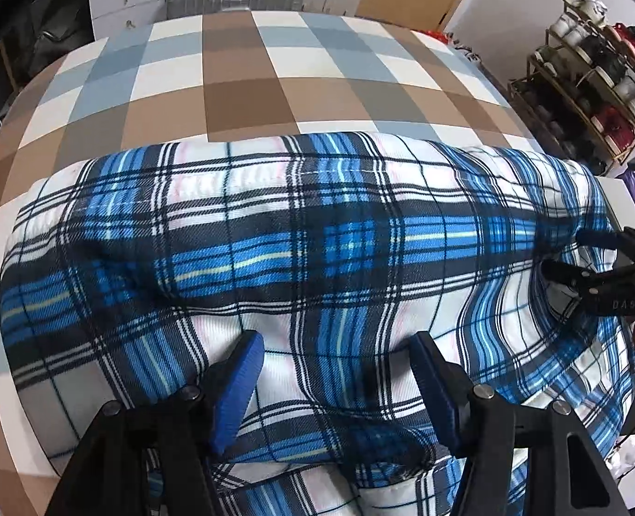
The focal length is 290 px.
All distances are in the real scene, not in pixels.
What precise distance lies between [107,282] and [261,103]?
0.165m

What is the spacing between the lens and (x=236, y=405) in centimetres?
7.9

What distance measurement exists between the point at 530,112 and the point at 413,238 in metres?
1.338

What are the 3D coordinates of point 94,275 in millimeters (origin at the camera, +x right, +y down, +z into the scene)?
(-84, 6, 83)

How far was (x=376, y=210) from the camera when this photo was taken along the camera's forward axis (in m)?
0.105

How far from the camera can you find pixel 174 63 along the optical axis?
0.635 ft

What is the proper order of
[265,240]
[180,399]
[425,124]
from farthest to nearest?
[425,124], [265,240], [180,399]

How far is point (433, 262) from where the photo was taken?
0.114m

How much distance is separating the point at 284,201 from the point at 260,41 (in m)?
0.253

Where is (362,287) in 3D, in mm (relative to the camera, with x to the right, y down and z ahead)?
(17, 11, 108)

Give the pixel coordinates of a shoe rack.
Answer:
(609,64)

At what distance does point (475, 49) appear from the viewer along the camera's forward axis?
1.205 meters

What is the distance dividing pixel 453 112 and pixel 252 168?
25.5cm

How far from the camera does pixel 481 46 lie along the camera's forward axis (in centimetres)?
115.4

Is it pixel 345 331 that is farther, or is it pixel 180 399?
pixel 345 331

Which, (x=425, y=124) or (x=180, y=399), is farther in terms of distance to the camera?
(x=425, y=124)

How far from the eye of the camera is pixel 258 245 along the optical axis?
9.6cm

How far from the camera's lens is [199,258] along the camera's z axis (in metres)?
0.091
